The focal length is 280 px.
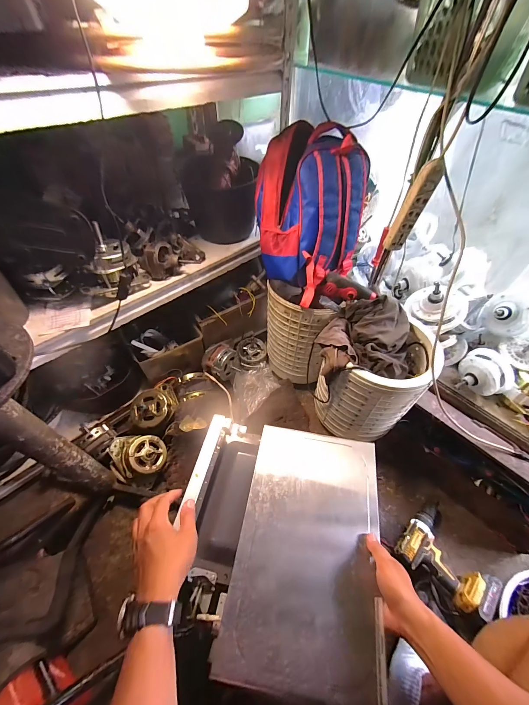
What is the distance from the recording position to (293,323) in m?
0.808

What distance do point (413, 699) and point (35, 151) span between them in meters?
1.377

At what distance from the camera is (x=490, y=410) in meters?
0.806

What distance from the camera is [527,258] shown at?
3.326 feet

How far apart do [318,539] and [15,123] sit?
2.690 ft

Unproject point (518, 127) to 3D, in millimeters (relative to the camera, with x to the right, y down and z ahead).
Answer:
(808, -707, 888)

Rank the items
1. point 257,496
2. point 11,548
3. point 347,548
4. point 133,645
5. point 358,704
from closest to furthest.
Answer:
point 133,645, point 358,704, point 347,548, point 257,496, point 11,548

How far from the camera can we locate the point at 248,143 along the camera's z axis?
1.108 meters

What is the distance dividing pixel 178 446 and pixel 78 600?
0.398m

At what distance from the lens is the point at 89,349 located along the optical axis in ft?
2.805

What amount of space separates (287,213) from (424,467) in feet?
2.737

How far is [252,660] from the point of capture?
1.293ft

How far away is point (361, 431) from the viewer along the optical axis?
79.2cm

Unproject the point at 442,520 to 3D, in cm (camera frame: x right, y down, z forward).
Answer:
(52.1, 49.1, 74.8)

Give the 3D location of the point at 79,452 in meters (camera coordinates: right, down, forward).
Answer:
(-0.406, 0.224, 0.617)

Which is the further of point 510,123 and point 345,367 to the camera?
point 510,123

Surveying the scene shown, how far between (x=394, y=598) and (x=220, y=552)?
0.309 metres

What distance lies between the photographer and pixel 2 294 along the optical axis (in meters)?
0.617

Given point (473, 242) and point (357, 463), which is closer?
point (357, 463)

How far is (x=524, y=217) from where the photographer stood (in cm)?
96.2

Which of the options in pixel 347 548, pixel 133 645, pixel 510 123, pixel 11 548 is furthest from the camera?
pixel 510 123

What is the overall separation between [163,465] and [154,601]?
1.695 feet

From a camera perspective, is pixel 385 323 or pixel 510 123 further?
pixel 510 123
